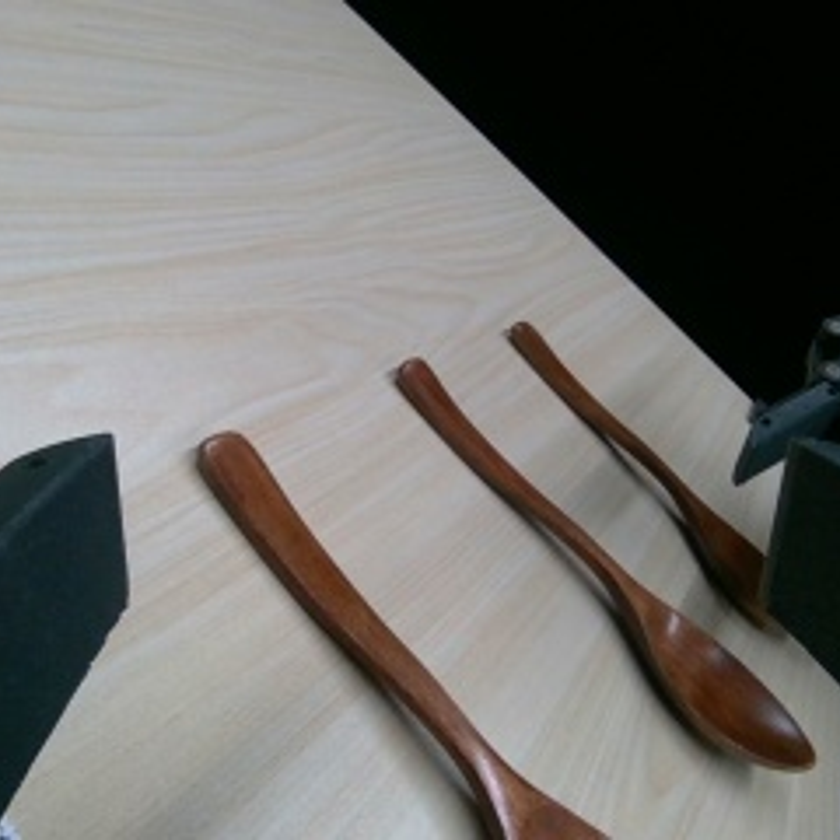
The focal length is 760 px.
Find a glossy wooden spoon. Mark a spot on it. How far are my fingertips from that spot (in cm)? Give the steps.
Where the fingertips would meet: pixel (442, 470), depth ≈ 11.4 cm
Glossy wooden spoon: pixel (719, 698), depth ≈ 24.2 cm
Ahead = object depth - fingertip depth = 24.2 - 11.4 = 12.8 cm
Right of the fingertips ≈ 10.0 cm
Down from the fingertips ≈ 8.2 cm
Distance = √(ahead² + right² + down²) = √(12.8² + 10.0² + 8.2²) = 18.2 cm
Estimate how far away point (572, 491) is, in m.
0.297
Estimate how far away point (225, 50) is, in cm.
38.9
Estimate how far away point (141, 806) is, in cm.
13.9
